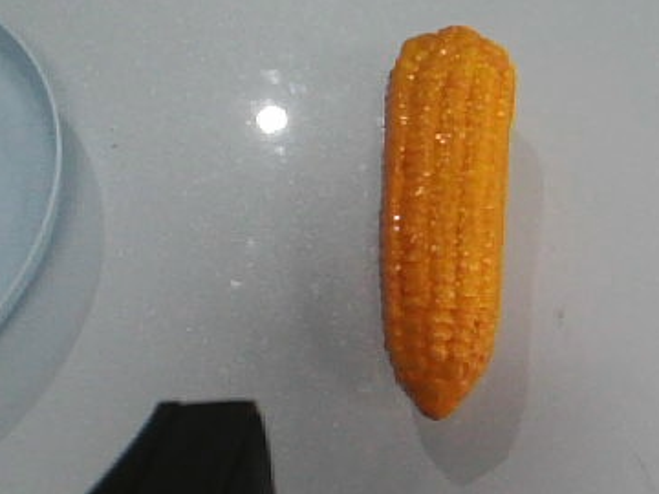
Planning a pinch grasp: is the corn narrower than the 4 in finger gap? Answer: Yep
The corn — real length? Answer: Roughly 5.3 in
